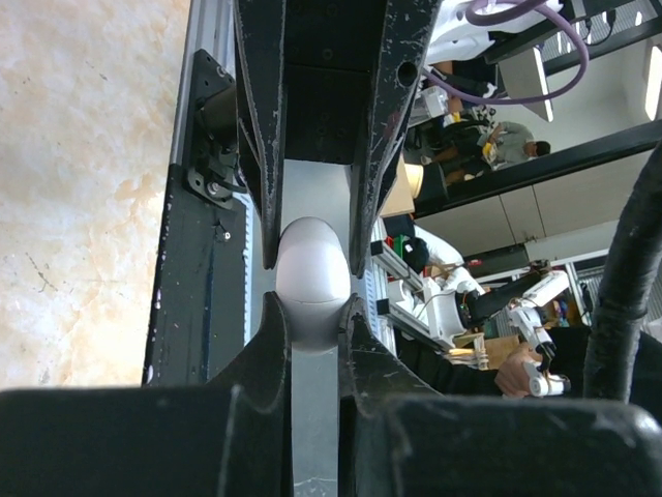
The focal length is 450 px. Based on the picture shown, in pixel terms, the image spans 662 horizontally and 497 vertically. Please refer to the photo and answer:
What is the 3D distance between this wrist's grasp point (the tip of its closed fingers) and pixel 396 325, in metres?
0.784

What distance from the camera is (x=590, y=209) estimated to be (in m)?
4.166

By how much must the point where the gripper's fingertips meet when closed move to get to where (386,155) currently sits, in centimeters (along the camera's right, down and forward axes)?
(2.5, -5.6, 2.8)

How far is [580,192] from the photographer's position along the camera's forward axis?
4103 millimetres

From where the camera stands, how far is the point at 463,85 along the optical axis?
1390mm

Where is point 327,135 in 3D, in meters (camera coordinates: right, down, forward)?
(-0.002, -0.056, 0.221)

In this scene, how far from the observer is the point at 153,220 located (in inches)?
15.96

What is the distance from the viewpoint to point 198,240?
448 millimetres

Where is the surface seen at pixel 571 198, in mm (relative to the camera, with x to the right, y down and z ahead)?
(2209, -462, 4142)

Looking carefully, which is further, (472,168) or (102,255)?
(472,168)

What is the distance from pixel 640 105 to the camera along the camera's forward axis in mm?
4075

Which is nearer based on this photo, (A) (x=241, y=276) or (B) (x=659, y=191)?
(B) (x=659, y=191)

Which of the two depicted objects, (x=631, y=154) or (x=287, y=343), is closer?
(x=287, y=343)

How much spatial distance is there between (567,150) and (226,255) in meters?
4.324

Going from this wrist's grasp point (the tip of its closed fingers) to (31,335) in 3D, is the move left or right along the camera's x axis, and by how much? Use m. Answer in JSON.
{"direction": "left", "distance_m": 0.191}

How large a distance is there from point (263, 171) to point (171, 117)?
0.343m

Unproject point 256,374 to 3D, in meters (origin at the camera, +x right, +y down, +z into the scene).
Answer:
(-0.014, 0.024, 0.084)

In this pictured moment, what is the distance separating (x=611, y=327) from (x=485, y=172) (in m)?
4.468

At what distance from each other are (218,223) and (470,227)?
4173 mm

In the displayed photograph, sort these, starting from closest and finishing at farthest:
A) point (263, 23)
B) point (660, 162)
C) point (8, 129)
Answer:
point (660, 162) → point (263, 23) → point (8, 129)

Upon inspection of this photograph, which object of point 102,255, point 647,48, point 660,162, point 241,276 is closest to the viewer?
point 660,162

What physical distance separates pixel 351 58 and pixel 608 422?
187 mm

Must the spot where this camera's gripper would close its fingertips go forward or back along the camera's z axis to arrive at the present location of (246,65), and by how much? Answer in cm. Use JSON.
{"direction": "forward", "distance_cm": 2.0}

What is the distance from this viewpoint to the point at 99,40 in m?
0.402

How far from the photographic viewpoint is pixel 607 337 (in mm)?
90

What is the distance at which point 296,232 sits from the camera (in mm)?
146

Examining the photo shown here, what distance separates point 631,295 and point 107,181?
381 mm
